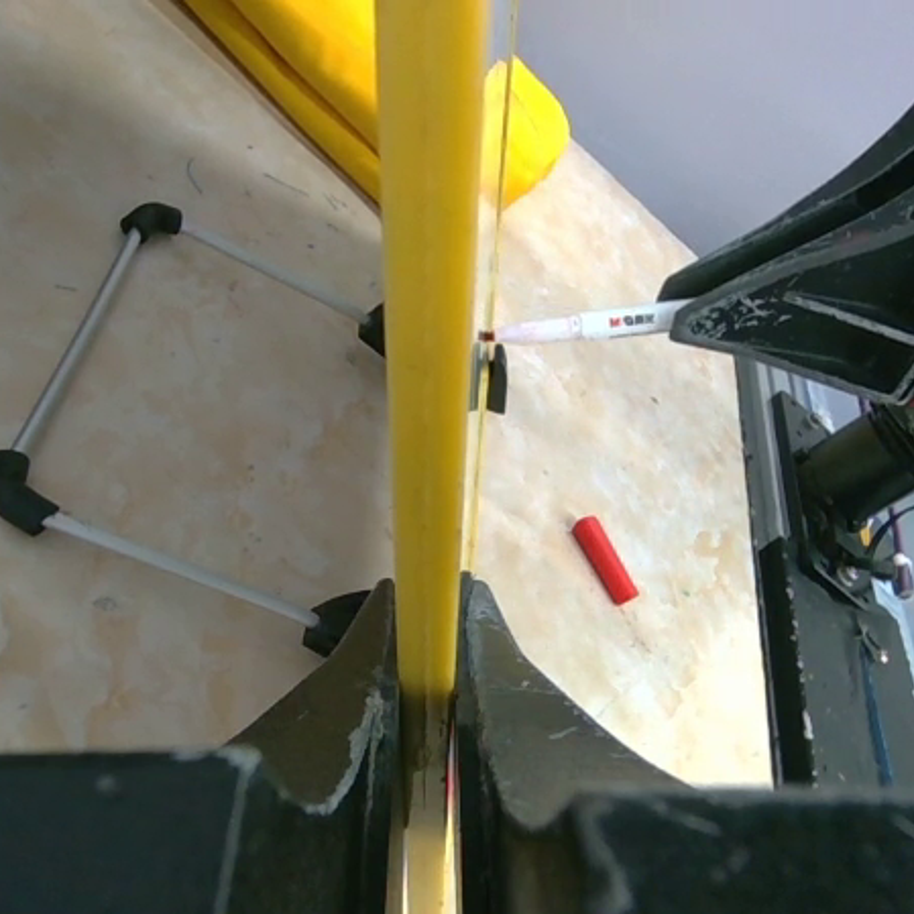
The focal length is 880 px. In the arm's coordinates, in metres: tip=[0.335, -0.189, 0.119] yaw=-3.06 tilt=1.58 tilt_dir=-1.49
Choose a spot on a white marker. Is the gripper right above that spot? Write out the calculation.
White marker: at (638, 320)
Going straight down, the gripper lands at: (181, 811)
Error right in the image ≈ 0.091 m
Error up in the image ≈ 0.150 m
Image right, in the arm's axes = (cos(yaw), sin(yaw)) = (cos(-3.06), sin(-3.06)) = (-0.997, -0.082)
Image up, in the arm's axes = (-sin(yaw), cos(yaw)) = (0.082, -0.997)
Move = error right * image right + error up * image up = 0.091 * (-0.997, -0.082) + 0.150 * (0.082, -0.997) = (-0.078, -0.157) m
New position = tip + move = (0.335, -0.189) + (-0.078, -0.157) = (0.257, -0.346) m
Length of the move = sqrt((-0.078)^2 + (-0.157)^2) = 0.175 m
Lined up (within 0.02 m)? 0.175 >= 0.02, so no
